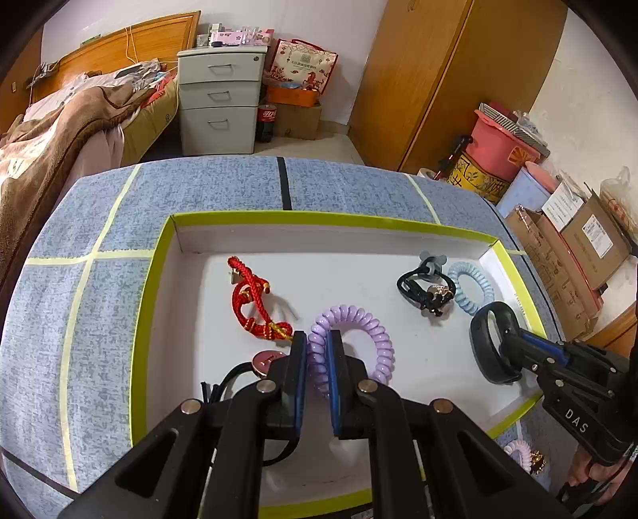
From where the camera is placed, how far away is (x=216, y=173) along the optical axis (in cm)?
19.9

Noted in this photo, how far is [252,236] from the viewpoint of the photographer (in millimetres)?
147

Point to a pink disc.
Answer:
(265, 362)

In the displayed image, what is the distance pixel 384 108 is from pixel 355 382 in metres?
1.267

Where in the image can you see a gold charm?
[537,463]

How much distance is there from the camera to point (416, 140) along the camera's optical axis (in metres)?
0.809

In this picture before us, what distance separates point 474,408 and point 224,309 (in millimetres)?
174

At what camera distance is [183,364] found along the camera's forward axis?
107 mm

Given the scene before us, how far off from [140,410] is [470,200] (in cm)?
39.4

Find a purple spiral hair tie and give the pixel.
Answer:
[370, 331]

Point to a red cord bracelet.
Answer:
[254,304]

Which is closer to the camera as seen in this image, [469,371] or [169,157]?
[469,371]

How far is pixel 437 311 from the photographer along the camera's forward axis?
0.143 metres

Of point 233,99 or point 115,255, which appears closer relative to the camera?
point 115,255

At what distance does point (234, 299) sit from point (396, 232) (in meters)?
0.117

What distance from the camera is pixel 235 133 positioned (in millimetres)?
1004

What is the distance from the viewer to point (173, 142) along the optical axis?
100.8cm

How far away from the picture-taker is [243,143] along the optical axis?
106.5 centimetres

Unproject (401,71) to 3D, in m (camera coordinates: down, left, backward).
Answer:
(-0.908, -0.387, -0.764)

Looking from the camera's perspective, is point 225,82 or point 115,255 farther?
point 225,82

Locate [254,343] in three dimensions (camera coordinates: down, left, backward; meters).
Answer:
(0.036, 0.032, -0.123)
